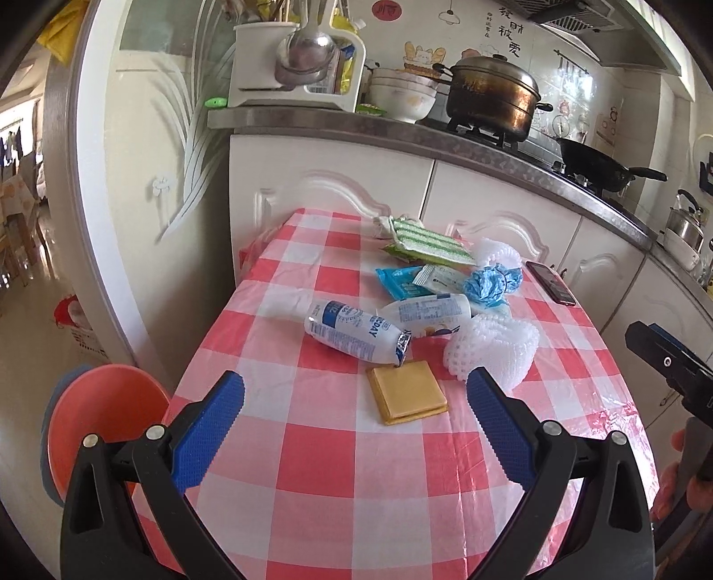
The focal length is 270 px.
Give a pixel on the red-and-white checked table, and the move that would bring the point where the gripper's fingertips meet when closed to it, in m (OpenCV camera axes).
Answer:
(321, 451), offset (-0.028, 0.083, 0.052)

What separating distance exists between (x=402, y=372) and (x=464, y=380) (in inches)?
2.49

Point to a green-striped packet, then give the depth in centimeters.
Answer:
(428,241), 37.8 centimeters

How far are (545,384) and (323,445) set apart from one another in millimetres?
262

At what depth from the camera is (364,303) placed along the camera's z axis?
0.327 m

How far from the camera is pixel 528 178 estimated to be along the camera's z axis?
1.436 feet

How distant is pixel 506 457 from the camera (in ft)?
0.225

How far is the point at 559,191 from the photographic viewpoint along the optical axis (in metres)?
0.443

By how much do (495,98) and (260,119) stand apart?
1.822 ft

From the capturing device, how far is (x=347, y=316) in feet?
0.795

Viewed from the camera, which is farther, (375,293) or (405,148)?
(405,148)

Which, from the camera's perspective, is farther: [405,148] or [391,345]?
[405,148]

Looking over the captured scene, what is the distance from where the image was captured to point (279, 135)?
439 millimetres

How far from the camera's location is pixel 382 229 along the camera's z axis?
45.1 centimetres

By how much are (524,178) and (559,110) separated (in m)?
0.793

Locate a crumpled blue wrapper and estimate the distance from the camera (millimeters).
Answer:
[493, 283], 299 millimeters

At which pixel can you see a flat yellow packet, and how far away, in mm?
(408, 397), 223 mm

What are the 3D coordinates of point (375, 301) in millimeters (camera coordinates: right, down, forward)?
(21, 8, 334)

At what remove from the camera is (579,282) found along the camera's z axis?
1.993 feet

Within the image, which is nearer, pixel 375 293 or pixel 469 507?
pixel 469 507

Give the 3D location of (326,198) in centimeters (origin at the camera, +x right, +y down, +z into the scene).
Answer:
(-6.4, -19.0, 51.8)
